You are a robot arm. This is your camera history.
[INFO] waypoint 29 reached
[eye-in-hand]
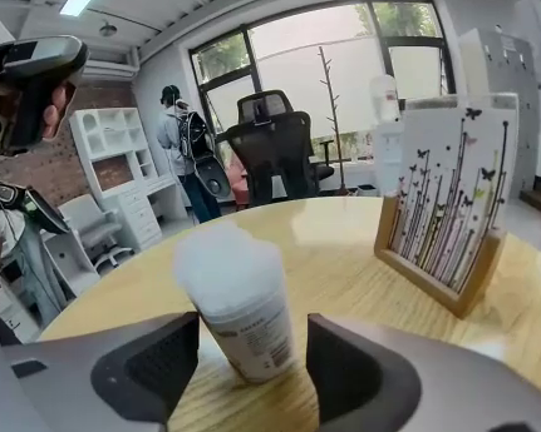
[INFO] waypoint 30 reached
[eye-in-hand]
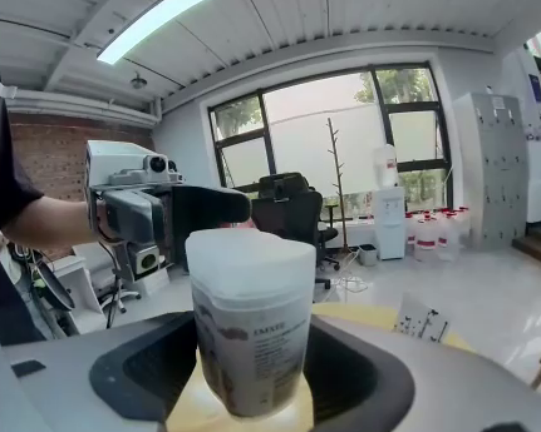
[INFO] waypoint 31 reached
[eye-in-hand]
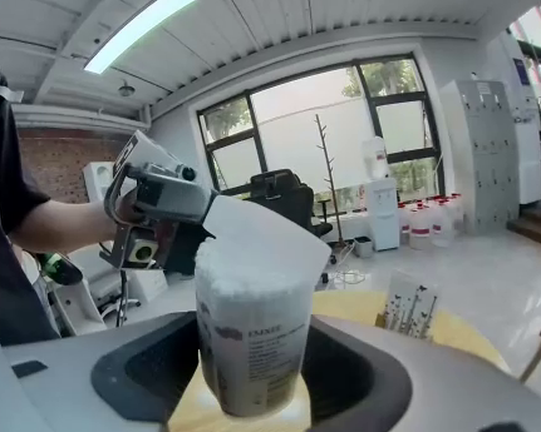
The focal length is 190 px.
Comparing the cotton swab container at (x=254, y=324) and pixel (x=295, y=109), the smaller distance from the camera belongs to the cotton swab container at (x=254, y=324).
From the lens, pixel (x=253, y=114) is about 9.0 feet away.
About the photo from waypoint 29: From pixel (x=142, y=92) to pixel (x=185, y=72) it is 3.1 feet.
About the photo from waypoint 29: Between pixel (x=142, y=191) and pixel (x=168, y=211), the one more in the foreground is pixel (x=142, y=191).
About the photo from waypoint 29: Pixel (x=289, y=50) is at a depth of 6.8 feet.
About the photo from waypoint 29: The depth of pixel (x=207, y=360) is 0.4 feet.
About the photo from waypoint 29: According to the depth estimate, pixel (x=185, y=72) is 7.3 feet from the camera.
